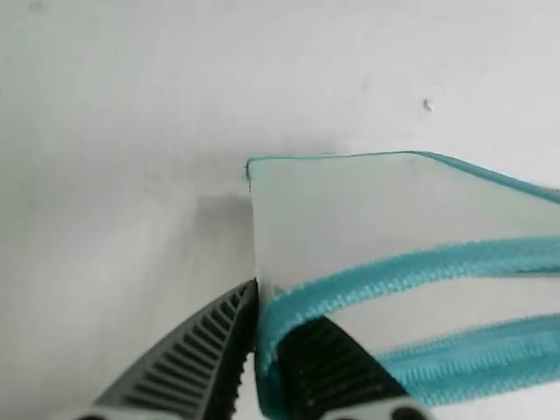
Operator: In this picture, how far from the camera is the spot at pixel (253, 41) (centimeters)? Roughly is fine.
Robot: The estimated depth of the spot at pixel (253, 41) from the camera is 36 cm.
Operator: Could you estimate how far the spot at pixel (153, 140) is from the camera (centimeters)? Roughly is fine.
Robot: The distance between the lens and the spot at pixel (153, 140) is 33 cm.
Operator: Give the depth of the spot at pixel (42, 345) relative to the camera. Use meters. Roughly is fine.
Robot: Relative to the camera, the spot at pixel (42, 345) sits at a depth of 0.29 m.
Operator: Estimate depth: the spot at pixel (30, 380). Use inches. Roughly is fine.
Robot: Measured from the camera, the spot at pixel (30, 380) is 11 in away.
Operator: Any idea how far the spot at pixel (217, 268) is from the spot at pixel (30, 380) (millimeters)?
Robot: The segment joining the spot at pixel (217, 268) and the spot at pixel (30, 380) has a length of 154 mm.
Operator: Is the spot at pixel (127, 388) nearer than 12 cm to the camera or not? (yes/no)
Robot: Yes
